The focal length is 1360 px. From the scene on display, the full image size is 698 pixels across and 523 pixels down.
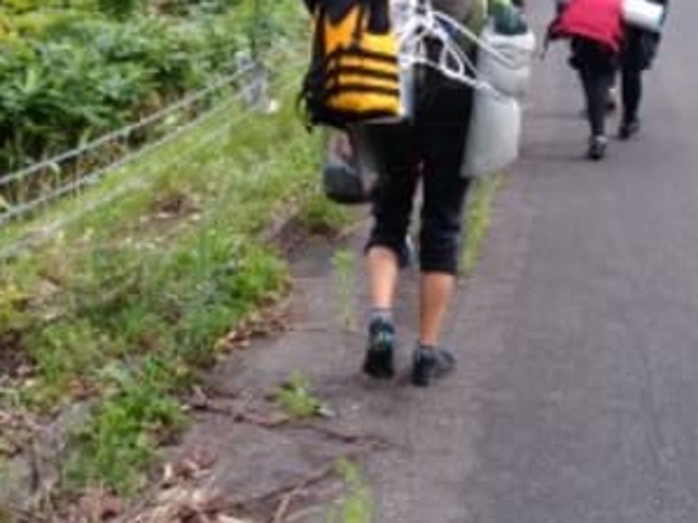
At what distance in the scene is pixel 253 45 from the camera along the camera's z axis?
1101 cm

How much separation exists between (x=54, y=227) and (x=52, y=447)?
67.7 inches

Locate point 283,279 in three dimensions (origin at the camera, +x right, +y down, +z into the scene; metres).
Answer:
(-0.31, 0.08, 6.37)

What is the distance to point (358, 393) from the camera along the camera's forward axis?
16.8 feet

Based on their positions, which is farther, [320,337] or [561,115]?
[561,115]

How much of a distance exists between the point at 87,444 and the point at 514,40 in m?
2.12

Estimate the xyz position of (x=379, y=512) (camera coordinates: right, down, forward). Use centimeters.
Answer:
(9, 77, 420)

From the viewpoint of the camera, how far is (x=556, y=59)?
48.0 feet

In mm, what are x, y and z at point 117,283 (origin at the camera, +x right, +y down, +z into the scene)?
(-936, 90, 5486)

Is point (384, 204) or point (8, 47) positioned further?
point (8, 47)

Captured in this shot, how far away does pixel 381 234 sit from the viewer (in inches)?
212

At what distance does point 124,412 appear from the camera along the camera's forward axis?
4.58m

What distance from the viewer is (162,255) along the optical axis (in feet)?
19.0

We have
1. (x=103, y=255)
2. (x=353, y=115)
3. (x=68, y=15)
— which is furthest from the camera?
(x=68, y=15)

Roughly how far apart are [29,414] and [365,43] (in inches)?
67.1

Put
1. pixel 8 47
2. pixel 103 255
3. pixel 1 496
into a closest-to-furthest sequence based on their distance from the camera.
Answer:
pixel 1 496
pixel 103 255
pixel 8 47

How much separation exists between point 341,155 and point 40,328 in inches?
52.3

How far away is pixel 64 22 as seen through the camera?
11.6m

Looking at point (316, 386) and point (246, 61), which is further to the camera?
point (246, 61)

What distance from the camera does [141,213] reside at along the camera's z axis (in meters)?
6.69

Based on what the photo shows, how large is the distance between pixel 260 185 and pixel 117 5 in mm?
5796

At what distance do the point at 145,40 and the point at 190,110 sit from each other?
123cm

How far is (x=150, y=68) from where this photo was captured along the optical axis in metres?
10.3
